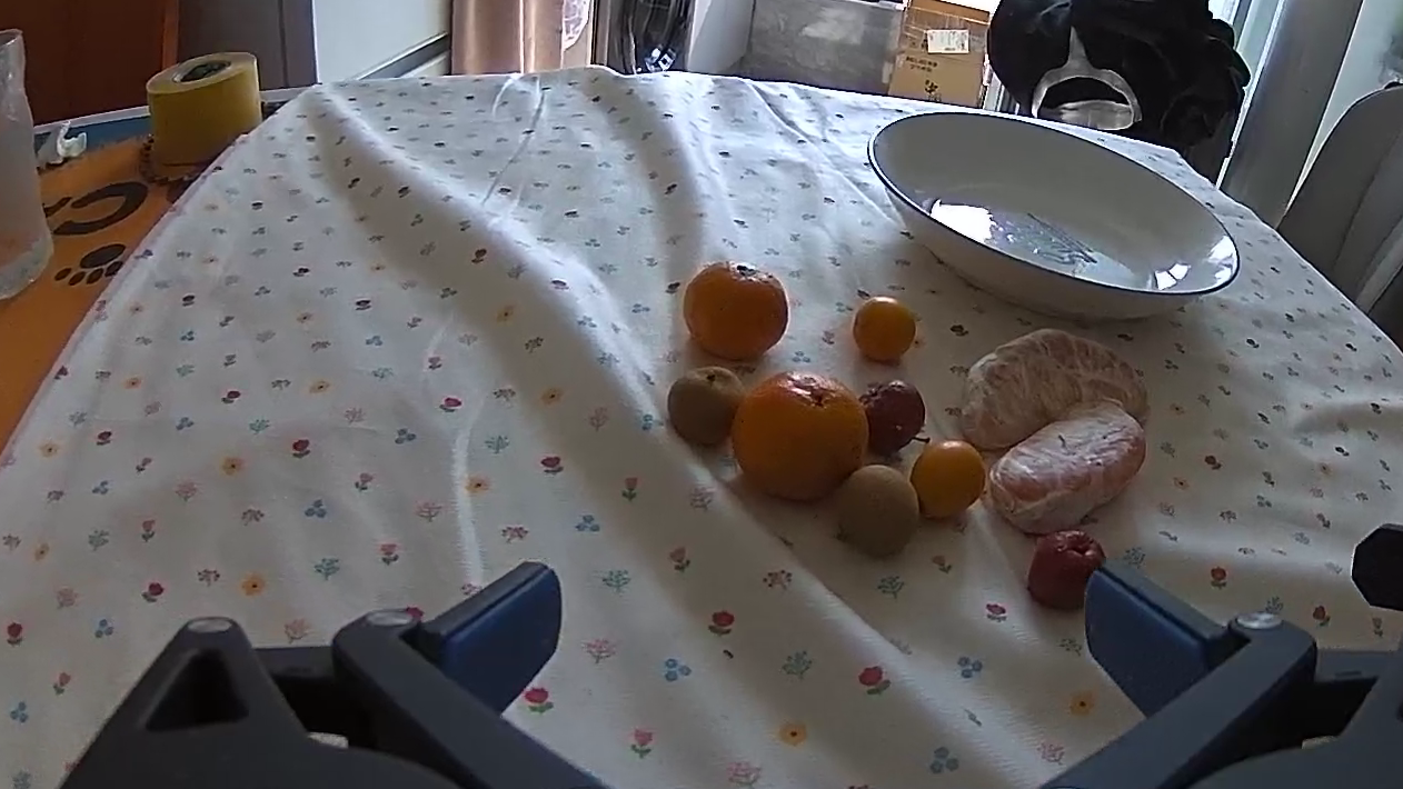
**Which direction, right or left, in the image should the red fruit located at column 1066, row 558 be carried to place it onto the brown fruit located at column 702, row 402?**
left

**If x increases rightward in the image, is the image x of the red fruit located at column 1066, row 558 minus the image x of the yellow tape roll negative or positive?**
positive

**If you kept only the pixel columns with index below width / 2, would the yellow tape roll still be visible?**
yes

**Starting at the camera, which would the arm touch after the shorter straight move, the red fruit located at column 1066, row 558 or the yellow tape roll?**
the red fruit

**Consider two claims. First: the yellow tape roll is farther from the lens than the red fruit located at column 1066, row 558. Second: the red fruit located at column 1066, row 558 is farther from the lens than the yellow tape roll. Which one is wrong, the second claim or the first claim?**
the second claim

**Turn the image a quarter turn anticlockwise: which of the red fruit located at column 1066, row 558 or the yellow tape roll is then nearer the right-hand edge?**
the red fruit

